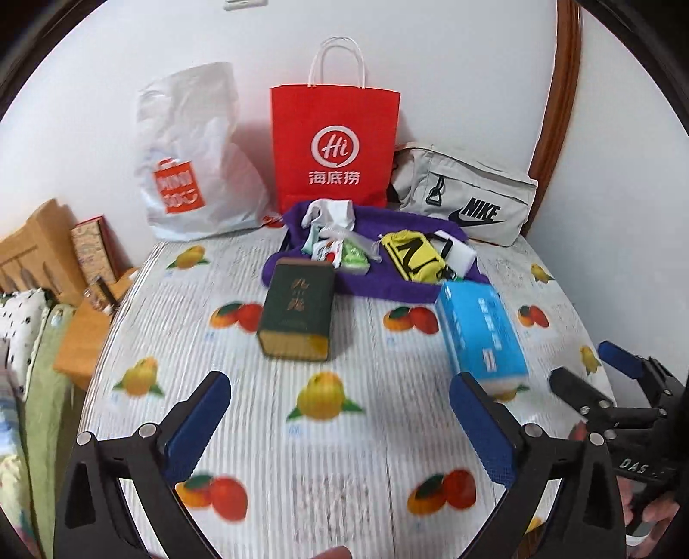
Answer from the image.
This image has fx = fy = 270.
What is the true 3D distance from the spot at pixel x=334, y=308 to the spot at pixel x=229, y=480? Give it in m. 0.266 m
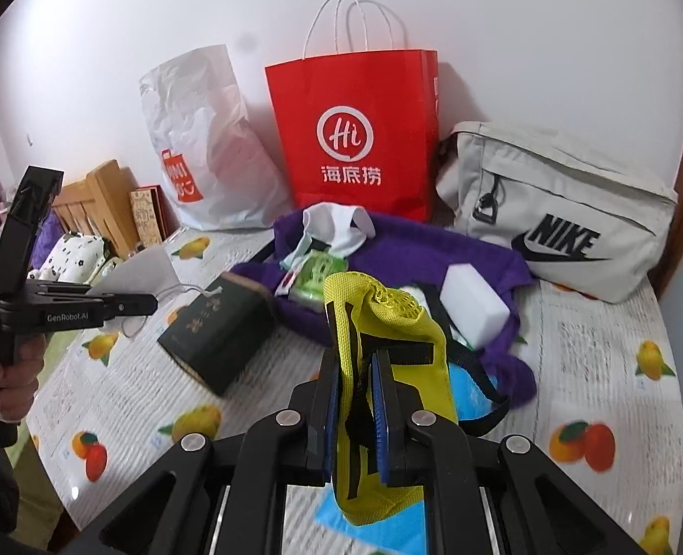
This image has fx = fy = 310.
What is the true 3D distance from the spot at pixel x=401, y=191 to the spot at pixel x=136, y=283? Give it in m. 0.359 m
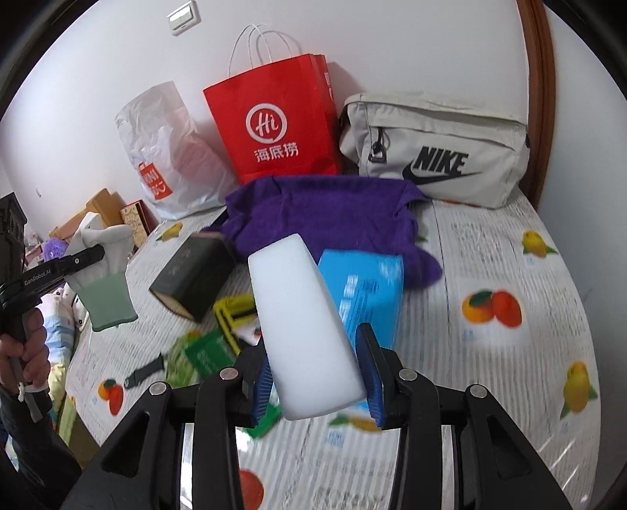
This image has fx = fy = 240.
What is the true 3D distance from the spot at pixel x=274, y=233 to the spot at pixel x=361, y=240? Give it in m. 0.147 m
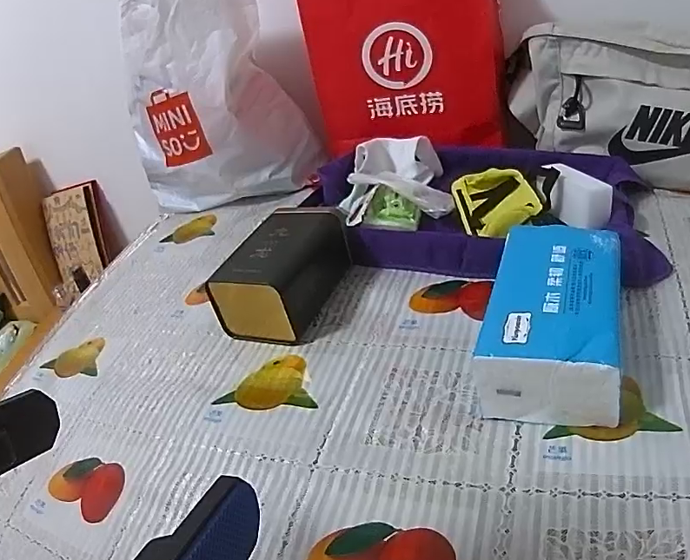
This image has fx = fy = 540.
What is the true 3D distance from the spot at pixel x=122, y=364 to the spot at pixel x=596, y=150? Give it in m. 0.552 m
